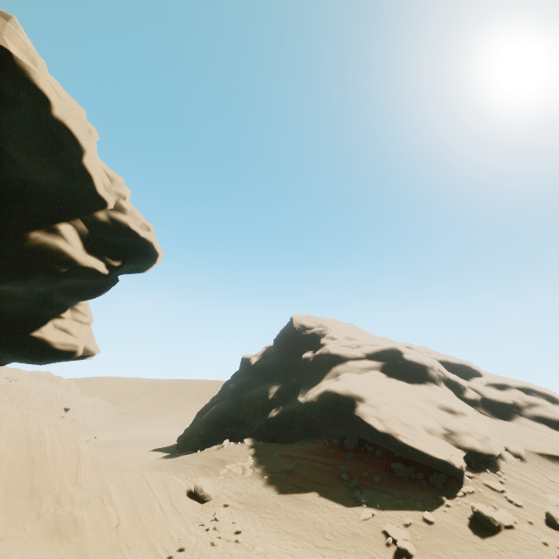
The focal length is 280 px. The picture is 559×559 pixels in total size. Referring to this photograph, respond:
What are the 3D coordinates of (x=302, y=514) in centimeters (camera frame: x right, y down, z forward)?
(148, 1505, 1788)

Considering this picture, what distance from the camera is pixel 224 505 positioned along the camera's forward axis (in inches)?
784

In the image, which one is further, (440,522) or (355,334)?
(355,334)

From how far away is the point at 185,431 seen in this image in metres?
44.5

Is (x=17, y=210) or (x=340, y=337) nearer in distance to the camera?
(x=17, y=210)

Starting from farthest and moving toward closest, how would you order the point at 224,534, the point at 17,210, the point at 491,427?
1. the point at 491,427
2. the point at 224,534
3. the point at 17,210

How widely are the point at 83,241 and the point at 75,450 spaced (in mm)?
13857

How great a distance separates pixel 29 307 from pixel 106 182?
15.8ft

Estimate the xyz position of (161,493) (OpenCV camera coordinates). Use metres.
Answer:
(-8.07, 14.61, 19.05)

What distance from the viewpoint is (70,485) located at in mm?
13773

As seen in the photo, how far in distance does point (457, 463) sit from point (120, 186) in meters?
25.7

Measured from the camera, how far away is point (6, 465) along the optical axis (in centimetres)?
1093

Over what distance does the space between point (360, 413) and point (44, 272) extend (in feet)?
79.9

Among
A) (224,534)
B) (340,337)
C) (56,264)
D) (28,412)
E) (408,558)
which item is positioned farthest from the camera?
(340,337)

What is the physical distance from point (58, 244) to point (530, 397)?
4413cm

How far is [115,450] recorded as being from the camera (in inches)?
1631

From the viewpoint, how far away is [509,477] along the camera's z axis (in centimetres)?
2033

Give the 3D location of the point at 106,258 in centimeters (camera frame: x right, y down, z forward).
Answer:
(-591, -73, 952)

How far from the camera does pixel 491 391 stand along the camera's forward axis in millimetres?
31859

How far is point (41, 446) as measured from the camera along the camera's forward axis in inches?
538

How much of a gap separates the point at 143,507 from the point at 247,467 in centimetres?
1106

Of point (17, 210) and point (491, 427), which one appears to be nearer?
point (17, 210)

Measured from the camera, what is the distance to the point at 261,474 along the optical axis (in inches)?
951
